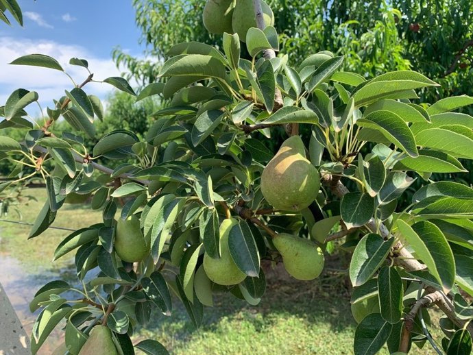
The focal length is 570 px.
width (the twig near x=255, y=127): 0.3 in
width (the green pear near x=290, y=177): 2.7 in
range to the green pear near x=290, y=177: 25.6 in
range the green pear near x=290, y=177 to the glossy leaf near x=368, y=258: 5.0 in
